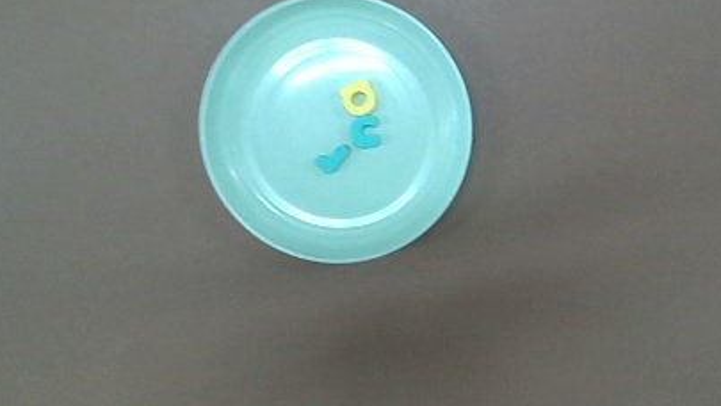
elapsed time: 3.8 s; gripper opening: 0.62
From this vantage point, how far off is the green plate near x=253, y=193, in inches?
20.3
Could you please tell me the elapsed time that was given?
3.8 s
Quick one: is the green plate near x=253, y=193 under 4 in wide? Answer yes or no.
No
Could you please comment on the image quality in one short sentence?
The image is a little soft and grainy, but the main objects are still clear.
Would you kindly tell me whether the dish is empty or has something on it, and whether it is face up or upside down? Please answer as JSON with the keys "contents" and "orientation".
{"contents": "has something on it", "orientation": "face up"}
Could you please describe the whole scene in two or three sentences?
A round, pale green plate sits on a plain brownish-grey surface, near the top of the view. On it are three small pieces, one yellow with a round hole and two blue, one of them curved like a letter C. The rest of the surface looks bare.
